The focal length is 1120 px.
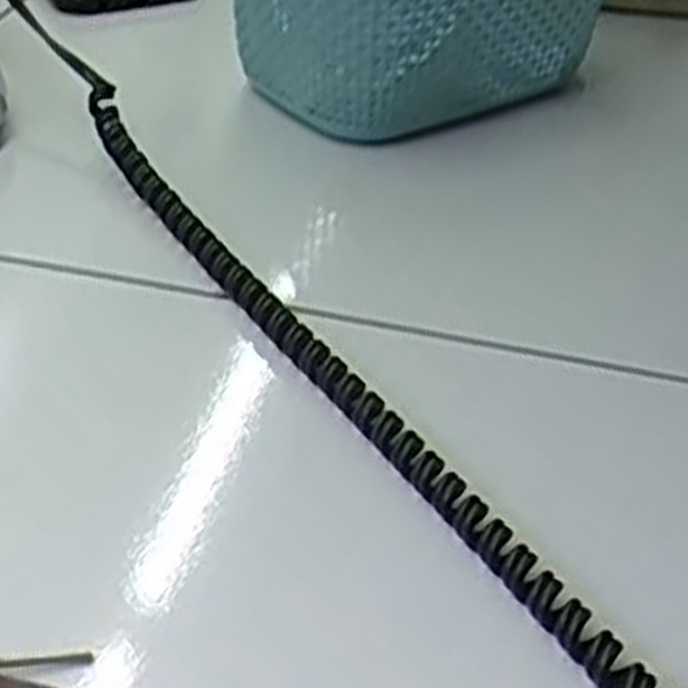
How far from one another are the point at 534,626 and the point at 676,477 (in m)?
0.144

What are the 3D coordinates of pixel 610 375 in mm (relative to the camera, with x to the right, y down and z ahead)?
(86, 10, 370)

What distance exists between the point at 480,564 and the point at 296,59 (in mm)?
256

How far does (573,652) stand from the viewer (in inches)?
10.53

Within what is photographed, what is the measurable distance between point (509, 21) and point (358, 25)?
0.073m

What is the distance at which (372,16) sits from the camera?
43.7 cm

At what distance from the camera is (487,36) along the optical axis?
475 mm

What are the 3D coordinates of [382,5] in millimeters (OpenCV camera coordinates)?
(14, -129, 434)

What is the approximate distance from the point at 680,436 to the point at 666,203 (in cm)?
19.0

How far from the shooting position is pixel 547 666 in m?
0.275

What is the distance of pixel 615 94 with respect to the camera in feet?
1.779

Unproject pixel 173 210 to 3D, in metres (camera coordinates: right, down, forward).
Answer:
(-0.063, -0.049, 0.414)

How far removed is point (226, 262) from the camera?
0.386 meters

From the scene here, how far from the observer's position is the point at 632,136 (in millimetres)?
536

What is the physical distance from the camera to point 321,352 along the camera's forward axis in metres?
0.350

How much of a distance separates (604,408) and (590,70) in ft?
0.723

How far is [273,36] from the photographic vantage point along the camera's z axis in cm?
47.3

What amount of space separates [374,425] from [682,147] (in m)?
0.271
